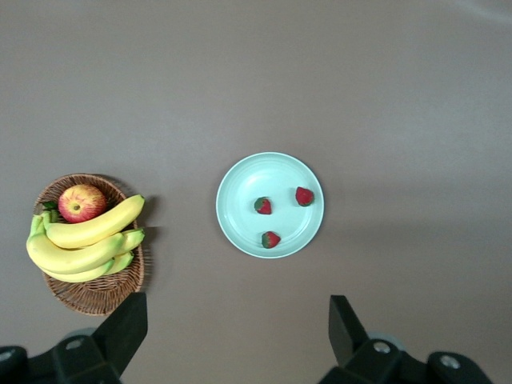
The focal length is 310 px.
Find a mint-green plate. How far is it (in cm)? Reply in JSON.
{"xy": [273, 175], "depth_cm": 58.7}
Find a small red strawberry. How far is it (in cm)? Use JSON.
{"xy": [305, 196], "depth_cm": 56.4}
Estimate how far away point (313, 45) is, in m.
0.566
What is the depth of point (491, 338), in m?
0.603
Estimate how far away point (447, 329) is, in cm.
60.6
